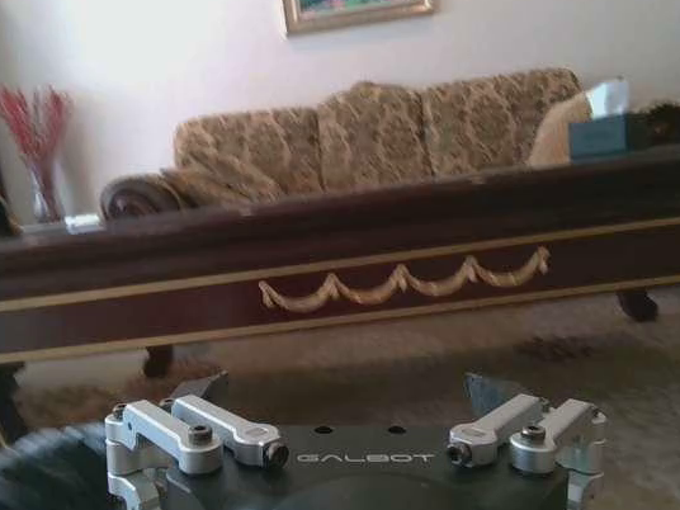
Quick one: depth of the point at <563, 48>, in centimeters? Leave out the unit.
269.6
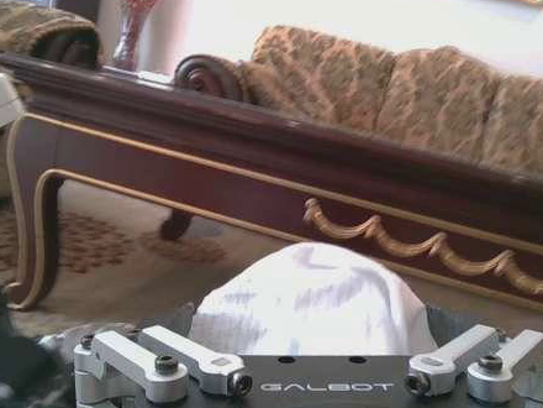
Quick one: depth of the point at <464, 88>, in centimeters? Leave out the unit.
238.9
